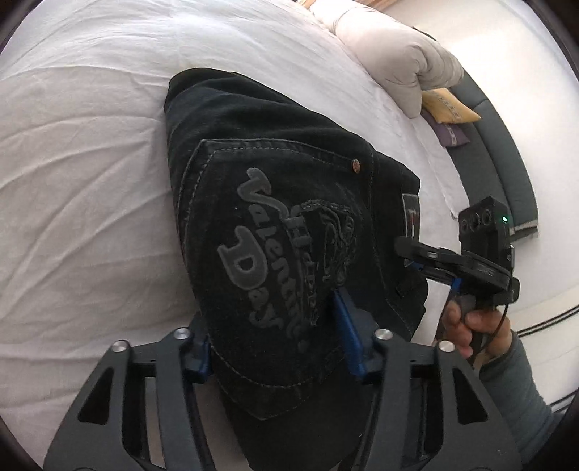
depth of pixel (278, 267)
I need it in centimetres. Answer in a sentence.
It's 9.4 centimetres away.
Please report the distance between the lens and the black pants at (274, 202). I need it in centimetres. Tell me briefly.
Around 9.8 centimetres.
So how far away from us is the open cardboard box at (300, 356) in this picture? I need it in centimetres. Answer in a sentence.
I don't see an open cardboard box.
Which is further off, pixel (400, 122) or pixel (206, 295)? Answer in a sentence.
Pixel (400, 122) is more distant.
